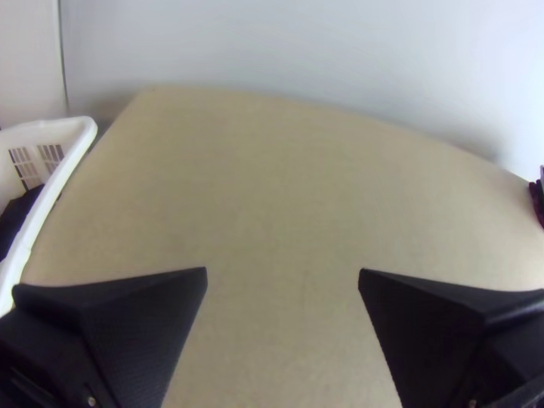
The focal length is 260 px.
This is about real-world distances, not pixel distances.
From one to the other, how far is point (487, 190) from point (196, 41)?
701 mm

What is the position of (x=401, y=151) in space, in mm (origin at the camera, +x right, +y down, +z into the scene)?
(233, -96, 423)

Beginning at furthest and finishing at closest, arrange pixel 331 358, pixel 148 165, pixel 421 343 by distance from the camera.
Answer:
pixel 148 165, pixel 331 358, pixel 421 343

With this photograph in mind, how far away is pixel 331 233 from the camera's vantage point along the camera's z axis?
0.899ft

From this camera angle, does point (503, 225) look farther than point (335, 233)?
Yes

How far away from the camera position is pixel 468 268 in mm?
268

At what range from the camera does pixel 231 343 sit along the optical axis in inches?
7.25

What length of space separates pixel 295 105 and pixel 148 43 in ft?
1.215

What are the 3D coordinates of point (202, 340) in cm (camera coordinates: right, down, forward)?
(-5.6, 10.8, 18.2)

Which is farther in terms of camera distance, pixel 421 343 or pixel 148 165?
pixel 148 165

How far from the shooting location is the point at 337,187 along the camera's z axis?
325mm

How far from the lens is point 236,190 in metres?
0.293

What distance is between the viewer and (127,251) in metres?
0.220

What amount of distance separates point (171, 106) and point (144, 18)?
0.262 meters

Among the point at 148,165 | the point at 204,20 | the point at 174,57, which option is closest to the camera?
the point at 148,165

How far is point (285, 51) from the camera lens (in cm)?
48.3

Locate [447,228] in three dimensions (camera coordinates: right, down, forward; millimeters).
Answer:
(252, 34, 313)

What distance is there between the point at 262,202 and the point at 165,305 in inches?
8.60

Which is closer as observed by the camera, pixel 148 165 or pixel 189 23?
pixel 148 165

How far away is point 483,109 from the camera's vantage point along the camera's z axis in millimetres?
518

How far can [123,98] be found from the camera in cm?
56.2

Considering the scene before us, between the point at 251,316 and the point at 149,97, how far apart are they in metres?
0.405

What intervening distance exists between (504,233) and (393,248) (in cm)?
29.4
